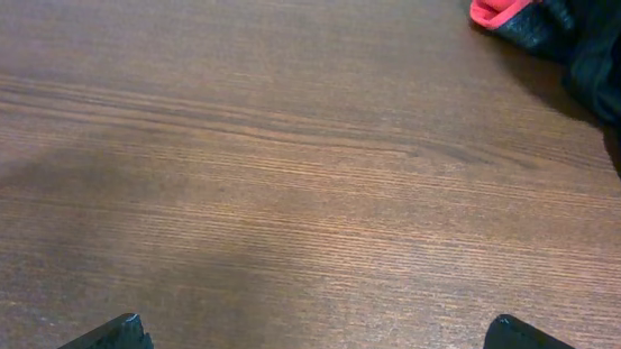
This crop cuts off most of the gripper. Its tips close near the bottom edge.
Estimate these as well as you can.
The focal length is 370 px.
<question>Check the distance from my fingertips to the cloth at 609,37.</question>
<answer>I'd put it at 33.1 cm.</answer>
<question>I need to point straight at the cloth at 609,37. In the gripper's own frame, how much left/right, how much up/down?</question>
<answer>It's 22.4 cm right and 7.0 cm up in the gripper's frame.</answer>
